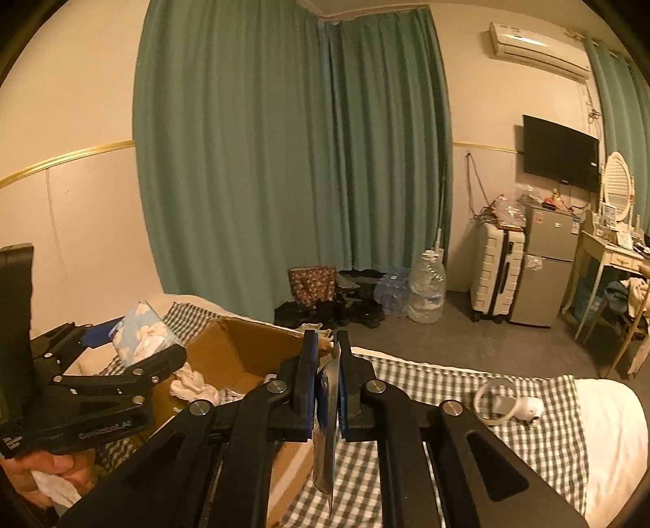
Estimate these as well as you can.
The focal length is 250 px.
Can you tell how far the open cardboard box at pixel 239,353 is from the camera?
40.1 centimeters

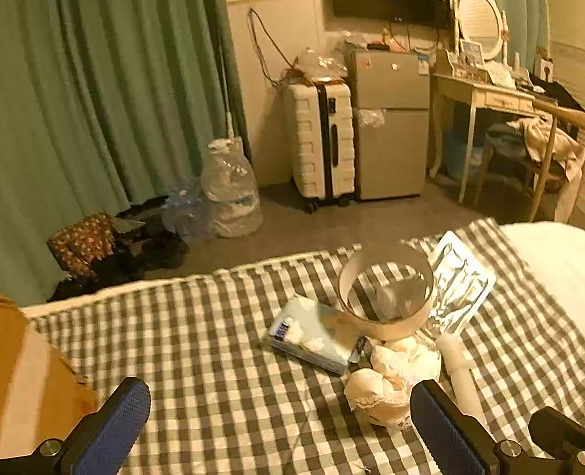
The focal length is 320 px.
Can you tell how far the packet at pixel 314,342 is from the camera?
23.0 centimeters

